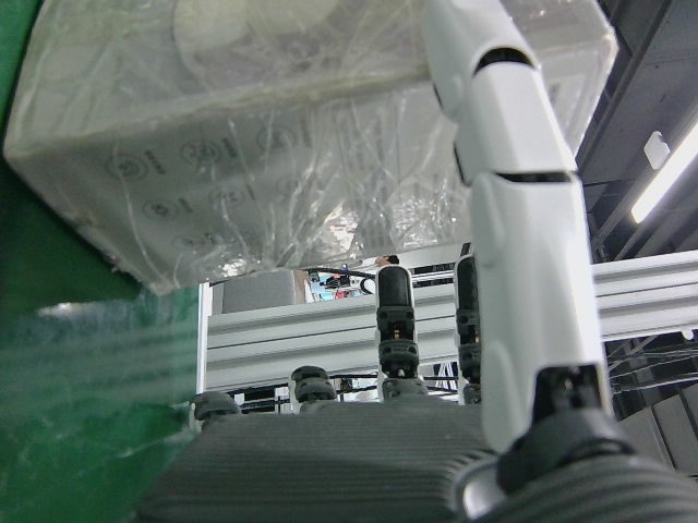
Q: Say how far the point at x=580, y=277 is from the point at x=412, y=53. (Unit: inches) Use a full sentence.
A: Going straight from the point at x=580, y=277 to the point at x=412, y=53 covers 2.8 inches.
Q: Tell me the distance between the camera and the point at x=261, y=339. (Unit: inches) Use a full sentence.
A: From where the picture was taken, the point at x=261, y=339 is about 16.6 inches away.
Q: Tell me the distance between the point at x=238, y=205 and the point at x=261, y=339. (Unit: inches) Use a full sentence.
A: Going straight from the point at x=238, y=205 to the point at x=261, y=339 covers 11.3 inches.
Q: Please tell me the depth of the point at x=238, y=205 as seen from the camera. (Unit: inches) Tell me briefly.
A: The depth of the point at x=238, y=205 is 5.9 inches.
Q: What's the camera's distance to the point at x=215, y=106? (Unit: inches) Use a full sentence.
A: The range from the camera to the point at x=215, y=106 is 4.7 inches.
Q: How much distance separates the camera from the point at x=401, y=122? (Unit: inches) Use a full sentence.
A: From the viewpoint of this photo, the point at x=401, y=122 is 5.1 inches away.
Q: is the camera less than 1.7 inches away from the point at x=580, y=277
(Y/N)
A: N
